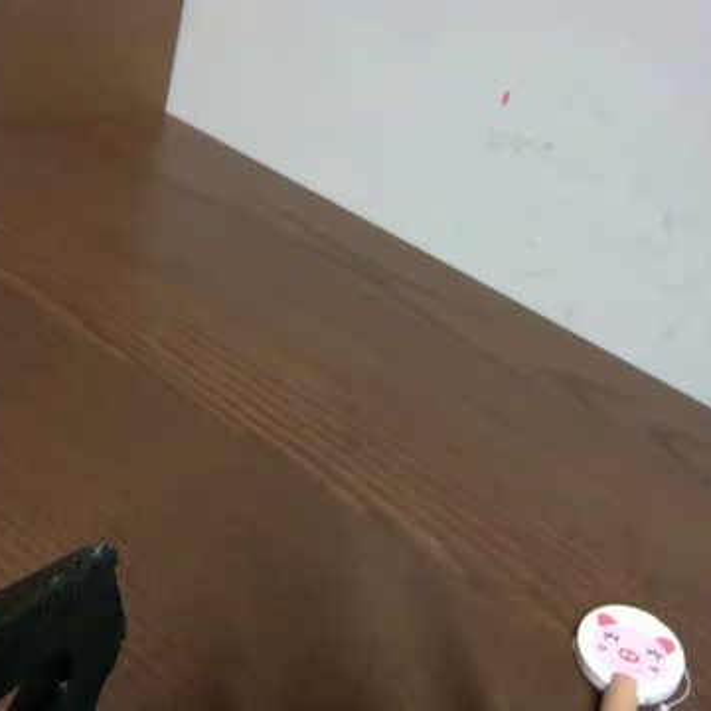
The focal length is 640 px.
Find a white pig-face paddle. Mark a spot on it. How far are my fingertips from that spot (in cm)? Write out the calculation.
Where the fingertips would meet: at (413, 584), depth ≈ 9.5 cm
White pig-face paddle: at (632, 648), depth ≈ 30.8 cm
Ahead = object depth − fingertip depth = 30.8 − 9.5 = 21.3 cm
Right of the fingertips ≈ 10.4 cm
Down from the fingertips ≈ 10.7 cm
Total distance = √(ahead² + right² + down²) = √(21.3² + 10.4² + 10.7²) = 26.0 cm
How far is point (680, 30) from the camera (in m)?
0.51
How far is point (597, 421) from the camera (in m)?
0.51
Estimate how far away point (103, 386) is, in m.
0.35
